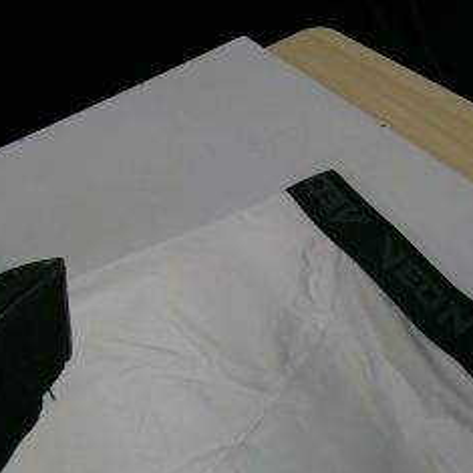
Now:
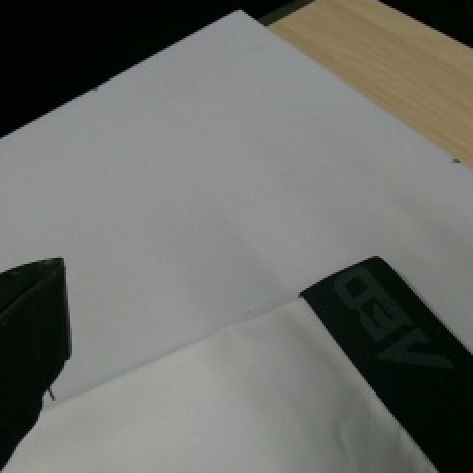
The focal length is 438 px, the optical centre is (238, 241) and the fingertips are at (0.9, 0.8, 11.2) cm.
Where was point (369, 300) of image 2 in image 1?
[325, 192]
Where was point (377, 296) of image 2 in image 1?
[330, 189]
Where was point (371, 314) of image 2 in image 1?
[326, 199]
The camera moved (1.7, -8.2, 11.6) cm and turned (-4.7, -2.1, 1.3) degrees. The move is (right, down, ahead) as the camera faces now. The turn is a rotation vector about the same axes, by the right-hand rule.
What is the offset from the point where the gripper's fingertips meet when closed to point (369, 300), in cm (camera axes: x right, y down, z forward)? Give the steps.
Match in image 1: (325, 192)
Lens distortion: small
Without the rotation = (325, 192) rotated by (4.7, 2.1, -1.3) degrees = (341, 152)
Disparity in y = 152 - 300 = -148 px
Pixels from centre = 152 - 241 = -89 px
Depth = (focal length * move down - pixels from centre * move ahead) / disparity = (438 * (-8.2) - (-89) * 11.6) / (-148) = (-3591.6 - (-1032.4)) / (-148) = -2559.2 / (-148) = 17.3 cm
Right of the camera = (x - centre x) * depth / focal length = (369 - 238) * 17.3 / 438 = 5.2 cm
Down from the camera = (y - centre y) * depth / focal length = (300 - 241) * 17.3 / 438 = 2.3 cm
From the fingertips = (right, down, depth) - fingertips = (5.2, 2.3, 17.3) - (0.9, 0.8, 11.2) = (4.3, 1.5, 6.1) cm
Between the fingers? no
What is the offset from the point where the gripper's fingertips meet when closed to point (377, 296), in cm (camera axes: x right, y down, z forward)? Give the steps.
Match in image 1: (330, 189)
Lens distortion: small
Without the rotation = (330, 189) rotated by (4.7, 2.1, -1.3) degrees = (347, 149)
Disparity in y = 149 - 296 = -147 px
Pixels from centre = 149 - 241 = -92 px
Depth = (focal length * move down - pixels from centre * move ahead) / disparity = (438 * (-8.2) - (-92) * 11.6) / (-147) = (-3591.6 - (-1067.2)) / (-147) = -2524.4 / (-147) = 17.2 cm
Right of the camera = (x - centre x) * depth / focal length = (377 - 238) * 17.2 / 438 = 5.5 cm
Down from the camera = (y - centre y) * depth / focal length = (296 - 241) * 17.2 / 438 = 2.2 cm
From the fingertips = (right, down, depth) - fingertips = (5.5, 2.2, 17.2) - (0.9, 0.8, 11.2) = (4.6, 1.4, 6.0) cm
Between the fingers? no
